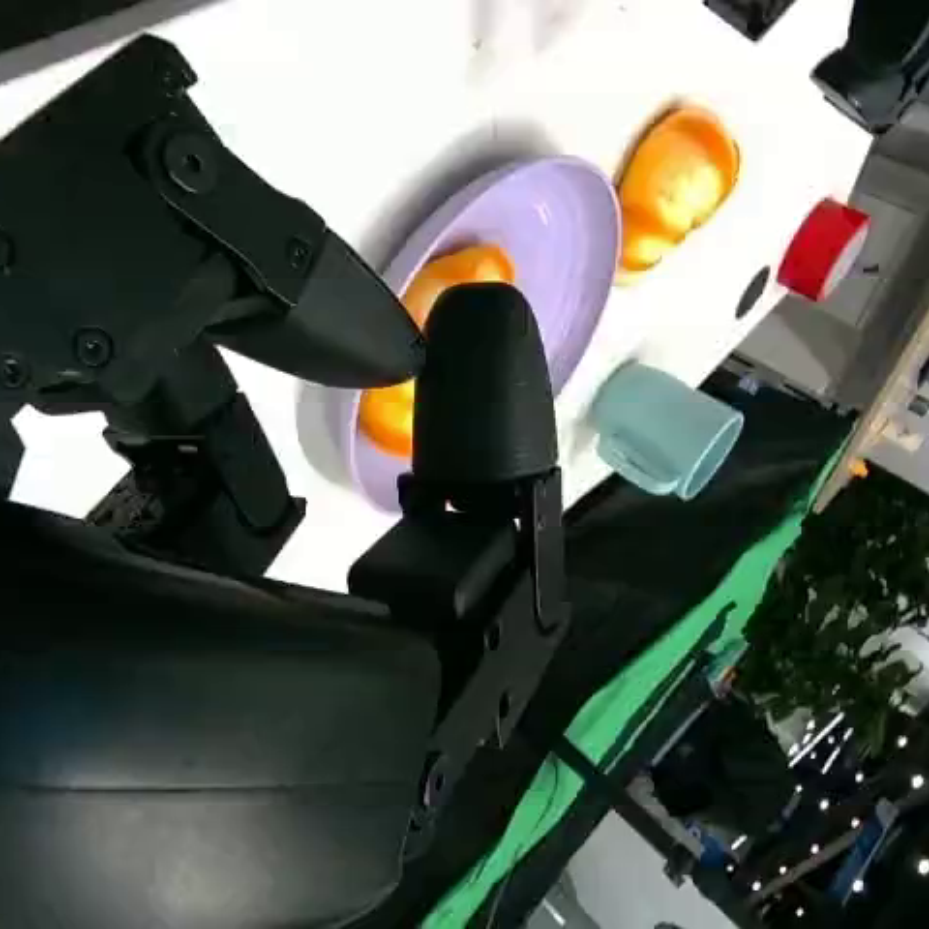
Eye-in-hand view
Moving the mug toward the plate at (x=560, y=221): up or down, as seen in the picture?
Options: up | down
=> up
Does the mug measure wider than 300 mm?
Options: Yes | No
=> No
Identify the direction, left or right, in which the mug must move to be horizontally centred in the picture.
Options: right | left
=> left
